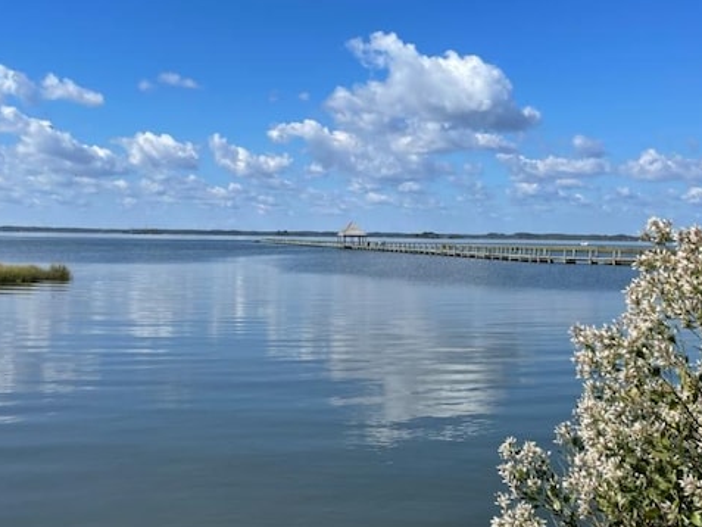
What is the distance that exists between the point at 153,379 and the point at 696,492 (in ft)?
74.0

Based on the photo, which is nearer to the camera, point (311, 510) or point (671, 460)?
point (671, 460)

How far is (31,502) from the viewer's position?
14.2 meters

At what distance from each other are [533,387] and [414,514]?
11785mm

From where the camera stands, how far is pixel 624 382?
7.04m

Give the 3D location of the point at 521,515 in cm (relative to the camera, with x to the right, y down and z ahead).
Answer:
(161, 237, 726)

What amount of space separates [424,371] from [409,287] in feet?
151

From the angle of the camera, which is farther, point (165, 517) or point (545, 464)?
point (165, 517)

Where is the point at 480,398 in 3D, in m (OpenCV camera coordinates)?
(3.89, 4.04, 23.16)

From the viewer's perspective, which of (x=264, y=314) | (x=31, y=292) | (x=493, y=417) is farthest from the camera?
(x=31, y=292)

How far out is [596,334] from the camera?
7233 mm

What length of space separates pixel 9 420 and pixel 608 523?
57.7 ft

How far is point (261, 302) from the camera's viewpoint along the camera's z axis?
55492 millimetres

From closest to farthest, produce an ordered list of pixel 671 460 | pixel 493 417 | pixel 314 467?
pixel 671 460
pixel 314 467
pixel 493 417

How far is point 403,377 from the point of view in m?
26.6

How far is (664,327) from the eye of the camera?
6.96 meters

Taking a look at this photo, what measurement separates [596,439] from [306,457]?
36.4 ft

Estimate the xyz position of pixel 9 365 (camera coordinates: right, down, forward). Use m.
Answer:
(-12.42, 3.73, 28.51)

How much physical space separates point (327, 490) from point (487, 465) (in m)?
3.74

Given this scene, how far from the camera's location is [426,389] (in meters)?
24.6

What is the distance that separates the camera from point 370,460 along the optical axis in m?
16.9

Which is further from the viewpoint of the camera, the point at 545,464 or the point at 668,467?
the point at 545,464

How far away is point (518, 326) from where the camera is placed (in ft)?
139
